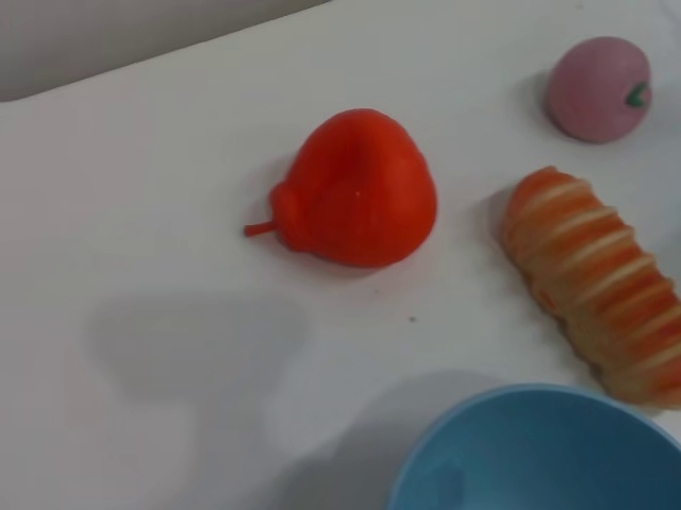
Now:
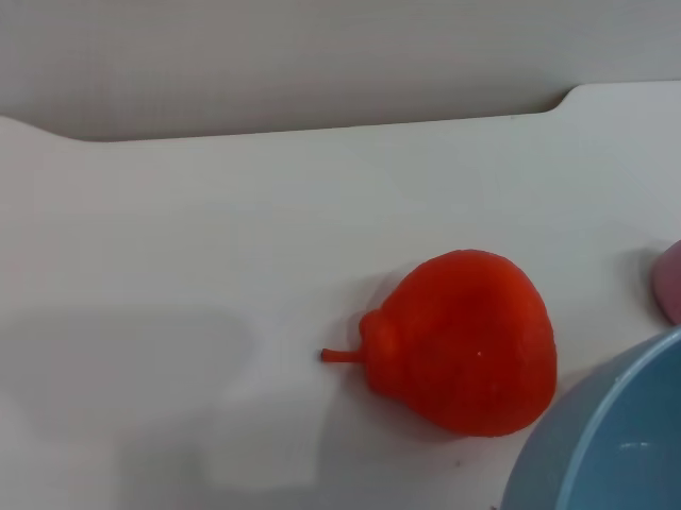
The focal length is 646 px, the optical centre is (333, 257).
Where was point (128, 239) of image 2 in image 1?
[59, 174]
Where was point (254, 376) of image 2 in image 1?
[190, 261]
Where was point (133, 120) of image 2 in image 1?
[44, 72]
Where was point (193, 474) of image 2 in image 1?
[153, 344]
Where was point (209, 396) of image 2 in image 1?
[154, 284]
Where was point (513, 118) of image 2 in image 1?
out of view
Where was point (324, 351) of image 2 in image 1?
[246, 227]
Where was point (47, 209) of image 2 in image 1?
out of view
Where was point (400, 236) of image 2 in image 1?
[302, 116]
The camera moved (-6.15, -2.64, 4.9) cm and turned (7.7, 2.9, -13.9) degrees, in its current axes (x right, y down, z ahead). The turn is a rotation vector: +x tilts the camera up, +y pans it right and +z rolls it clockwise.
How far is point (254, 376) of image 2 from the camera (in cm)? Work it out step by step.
In image 1: (190, 261)
Lens distortion: small
Corrected for the turn = (190, 261) rotated by (-7.7, -2.9, 13.9) degrees = (147, 309)
Parallax in x = 147 - 254 = -107 px
Pixels from centre = 147 - 333 = -186 px
Depth = (focal length * move right - pixels from centre * move ahead) / parallax = (646 * (-6.15) - (-186) * 4.9) / (-107) = (-3972.9 - (-911.4)) / (-107) = -3061.5 / (-107) = 28.6 cm
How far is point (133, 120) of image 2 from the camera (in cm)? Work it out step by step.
In image 1: (44, 72)
Lens distortion: small
Corrected for the turn = (44, 72) rotated by (-7.7, -2.9, 13.9) degrees = (58, 93)
Parallax in x = 58 - 133 = -75 px
Pixels from centre = 58 - 333 = -275 px
Depth = (focal length * move right - pixels from centre * move ahead) / parallax = (646 * (-6.15) - (-275) * 4.9) / (-75) = (-3972.9 - (-1347.5)) / (-75) = -2625.4 / (-75) = 35.0 cm
